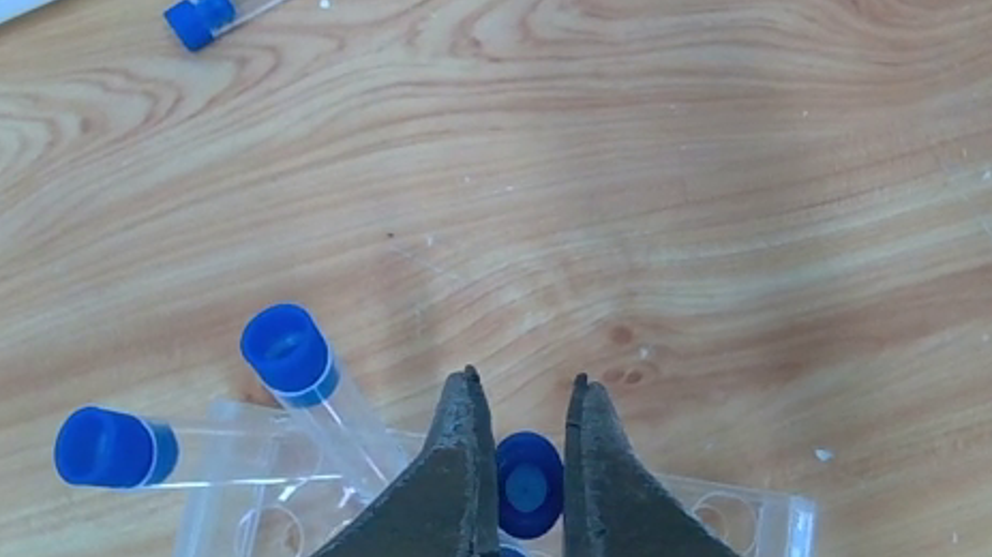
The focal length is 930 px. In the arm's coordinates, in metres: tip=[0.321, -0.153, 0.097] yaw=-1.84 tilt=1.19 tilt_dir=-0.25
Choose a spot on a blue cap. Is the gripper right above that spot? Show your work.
Blue cap: at (112, 448)
Spot straight below the gripper: (552, 463)
Gap right in the image ≈ -0.068 m
Gap up in the image ≈ -0.008 m
Image right, in the arm's axes = (cos(yaw), sin(yaw)) = (cos(-1.84), sin(-1.84)) = (-0.266, -0.964)
Image up, in the arm's axes = (-sin(yaw), cos(yaw)) = (0.964, -0.266)
Move = gap right × image right + gap up × image up = -0.068 × (-0.266, -0.964) + (-0.008) × (0.964, -0.266) = (0.010, 0.068) m
Target = tip + move = (0.321, -0.153) + (0.010, 0.068) = (0.331, -0.085) m
Length of the move = √(0.010² + 0.068²) = 0.069 m
Lined up (within 0.02 m)? 0.069 ≥ 0.02, so no
